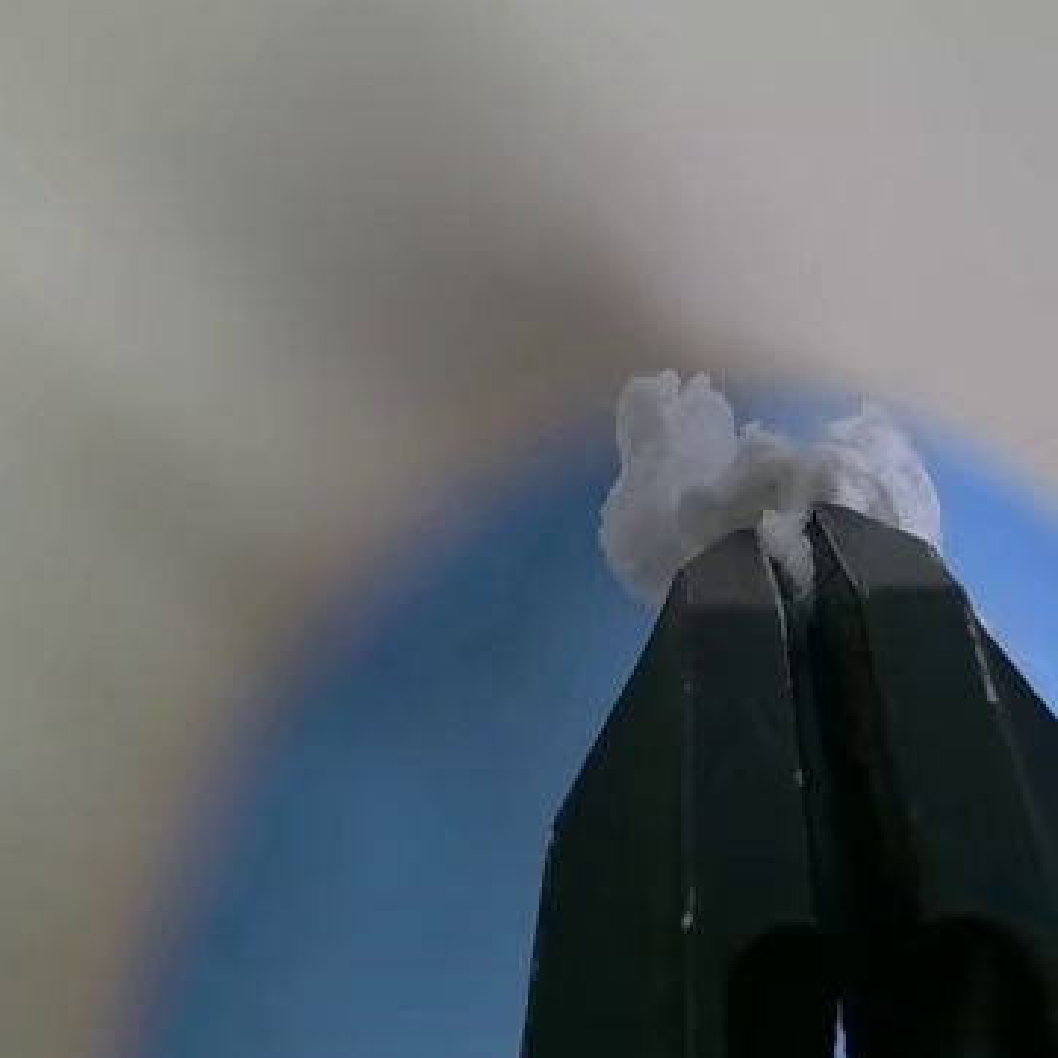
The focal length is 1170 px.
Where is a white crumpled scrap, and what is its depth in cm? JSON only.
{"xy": [723, 473], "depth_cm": 11.0}
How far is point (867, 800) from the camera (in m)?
0.067
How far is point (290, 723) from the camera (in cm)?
14.6
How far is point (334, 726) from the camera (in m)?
0.147
